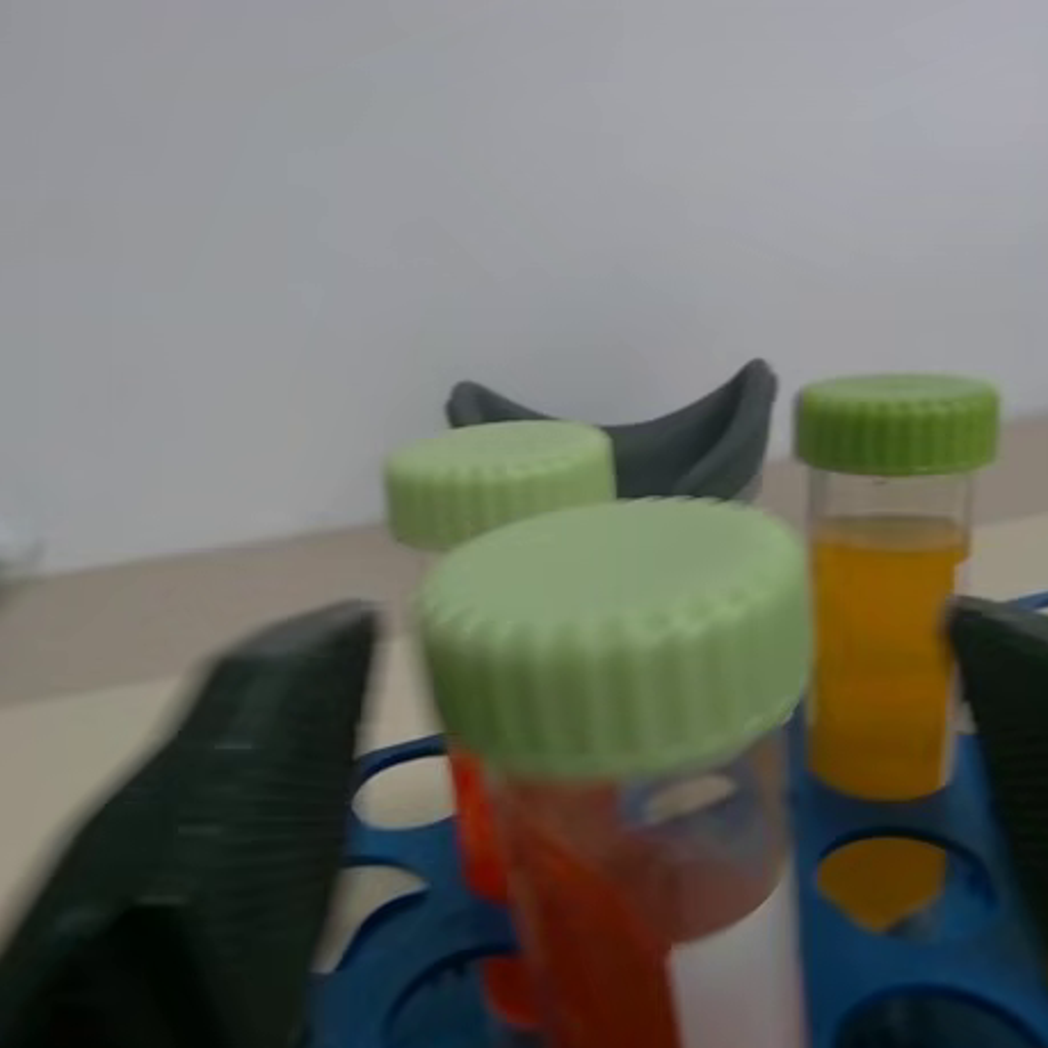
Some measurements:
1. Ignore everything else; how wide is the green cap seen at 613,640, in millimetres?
About 32 millimetres.
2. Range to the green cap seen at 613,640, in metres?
The green cap seen at 613,640 sits about 0.066 metres away.
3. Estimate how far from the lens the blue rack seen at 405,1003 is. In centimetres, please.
I'd say 13.1 centimetres.
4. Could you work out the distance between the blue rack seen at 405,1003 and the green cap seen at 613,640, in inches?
Looks like 3.6 inches.
